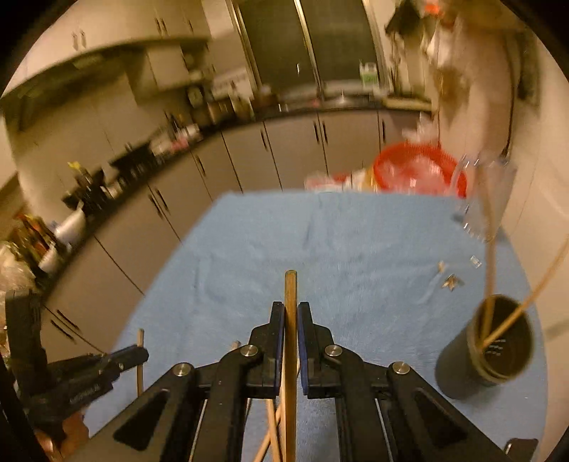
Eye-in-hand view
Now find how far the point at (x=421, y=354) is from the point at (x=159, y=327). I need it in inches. 14.8 inches
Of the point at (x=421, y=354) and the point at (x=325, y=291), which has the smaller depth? the point at (x=421, y=354)
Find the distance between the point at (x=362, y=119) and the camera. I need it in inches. 41.6 inches
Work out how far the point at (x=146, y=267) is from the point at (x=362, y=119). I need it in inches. 56.4 inches
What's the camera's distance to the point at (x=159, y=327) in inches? 11.7 inches
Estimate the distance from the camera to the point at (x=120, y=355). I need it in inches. 5.5 inches
